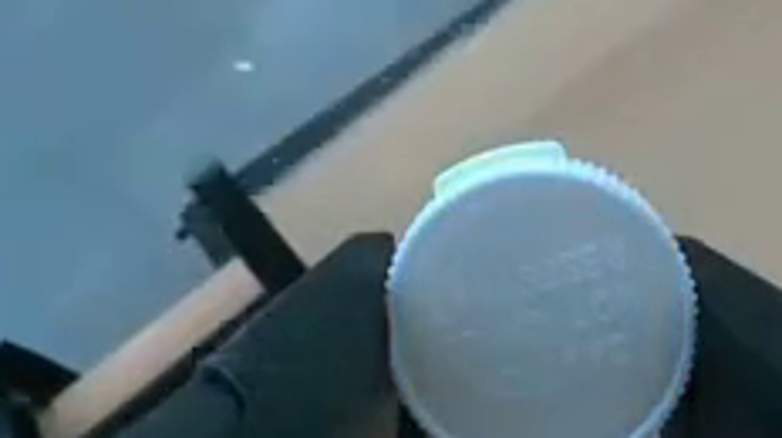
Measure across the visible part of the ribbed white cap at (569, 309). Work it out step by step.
Actual span: about 2.5 cm
Edges: (392, 309), (692, 309)
Apparent span = 692 - 392 = 300 px
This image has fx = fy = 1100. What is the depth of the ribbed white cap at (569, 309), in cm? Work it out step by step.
Distance = focal length * actual span / apparent span = 1100 * 2.5 / 300 = 9.2 cm
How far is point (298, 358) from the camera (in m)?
0.08
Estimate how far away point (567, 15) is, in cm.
33.7
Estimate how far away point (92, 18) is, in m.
1.52
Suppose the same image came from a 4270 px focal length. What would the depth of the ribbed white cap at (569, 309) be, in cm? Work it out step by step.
Distance = focal length * actual span / apparent span = 4270 * 2.5 / 300 = 35.6 cm
